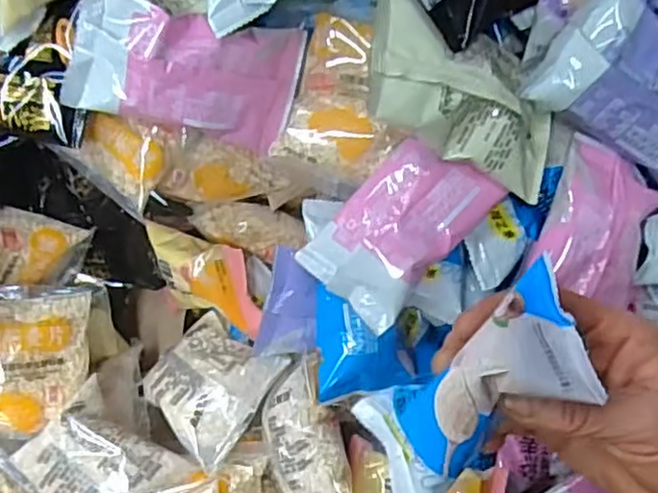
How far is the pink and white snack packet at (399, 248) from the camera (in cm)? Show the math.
Opposite edges: (459, 161), (338, 295)
Physical size ≈ 9.7 cm
Size in pixels = √((459 − 338)² + (295 − 161)²) = 181 px
Focal length ≈ 690 px
Distance from the camera = focal length × physical size / size in pixels = 690 × 9.7 / 181 = 37.0 cm
